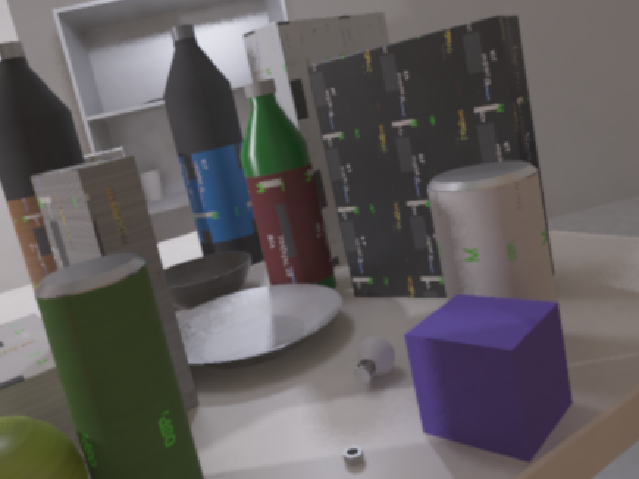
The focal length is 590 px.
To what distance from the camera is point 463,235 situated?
1.188 ft

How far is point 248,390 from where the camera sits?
421mm

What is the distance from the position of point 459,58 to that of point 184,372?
30.5 centimetres

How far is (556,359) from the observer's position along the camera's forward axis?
0.318 meters

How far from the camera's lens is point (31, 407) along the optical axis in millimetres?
365

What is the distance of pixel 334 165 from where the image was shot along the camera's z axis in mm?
530

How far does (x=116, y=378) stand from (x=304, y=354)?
215mm

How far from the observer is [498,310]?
12.82 inches

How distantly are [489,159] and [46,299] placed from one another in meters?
0.336

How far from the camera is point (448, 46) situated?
1.473 feet

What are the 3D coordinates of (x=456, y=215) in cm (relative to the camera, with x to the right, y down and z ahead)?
(8.2, -1.5, 36.1)

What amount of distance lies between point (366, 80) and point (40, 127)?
0.327 metres

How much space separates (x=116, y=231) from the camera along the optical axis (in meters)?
0.365

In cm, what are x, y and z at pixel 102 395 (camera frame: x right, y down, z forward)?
(-9.8, 7.0, 26.3)
